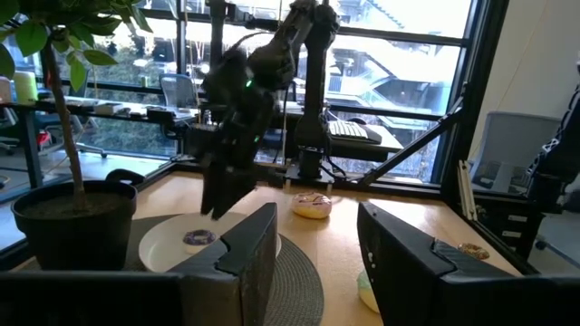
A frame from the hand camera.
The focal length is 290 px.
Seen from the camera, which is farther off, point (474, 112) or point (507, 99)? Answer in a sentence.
Point (507, 99) is further away.
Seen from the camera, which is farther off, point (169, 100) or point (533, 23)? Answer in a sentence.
Point (169, 100) is further away.
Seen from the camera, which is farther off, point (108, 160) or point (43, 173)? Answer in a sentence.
Point (108, 160) is further away.
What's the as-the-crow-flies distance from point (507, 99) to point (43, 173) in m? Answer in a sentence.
They're about 4.72 meters apart.
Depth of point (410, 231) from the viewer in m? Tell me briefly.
Close to 0.08 meters.
